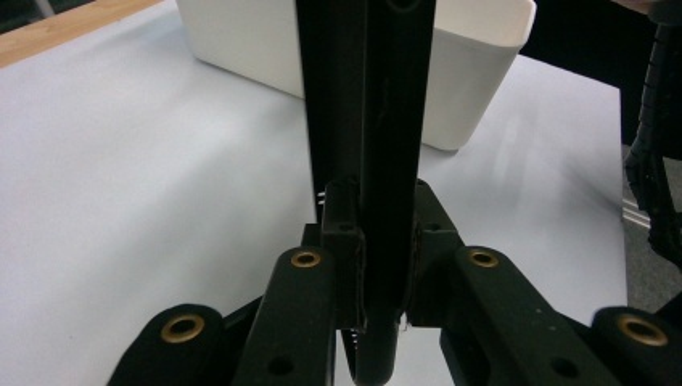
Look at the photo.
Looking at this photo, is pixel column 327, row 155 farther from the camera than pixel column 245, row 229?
Nope.
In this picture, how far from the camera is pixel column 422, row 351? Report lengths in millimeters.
In camera coordinates, pixel column 422, row 351 has a depth of 181 mm.
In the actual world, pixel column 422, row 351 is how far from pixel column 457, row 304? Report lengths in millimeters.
In the real scene, pixel column 422, row 351 and pixel column 457, row 304 are separated by 125 mm, point to point.
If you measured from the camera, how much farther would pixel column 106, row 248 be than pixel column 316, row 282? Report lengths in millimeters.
Compared with pixel column 316, row 282, pixel column 106, row 248 is farther from the lens by 135 mm.
